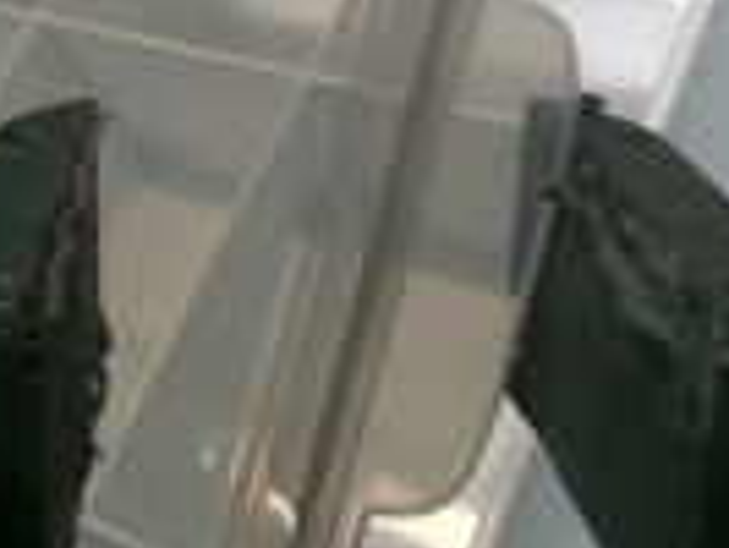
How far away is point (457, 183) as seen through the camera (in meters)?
0.098

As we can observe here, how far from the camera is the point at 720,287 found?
76 mm

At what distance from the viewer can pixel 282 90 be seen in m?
0.201

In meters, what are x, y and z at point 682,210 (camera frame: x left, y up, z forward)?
(-0.021, 0.005, 0.085)

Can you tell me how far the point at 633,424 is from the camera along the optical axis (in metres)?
0.084

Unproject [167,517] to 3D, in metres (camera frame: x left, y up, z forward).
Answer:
(0.029, -0.035, 0.174)

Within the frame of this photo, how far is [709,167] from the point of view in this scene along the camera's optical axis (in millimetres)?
200

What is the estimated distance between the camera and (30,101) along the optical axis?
0.736 feet

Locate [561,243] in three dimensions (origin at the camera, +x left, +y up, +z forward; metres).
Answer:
(-0.015, 0.003, 0.094)

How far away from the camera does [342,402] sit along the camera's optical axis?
0.316 feet

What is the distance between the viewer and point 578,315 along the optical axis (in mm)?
91

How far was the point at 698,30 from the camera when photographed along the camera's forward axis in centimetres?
15.4
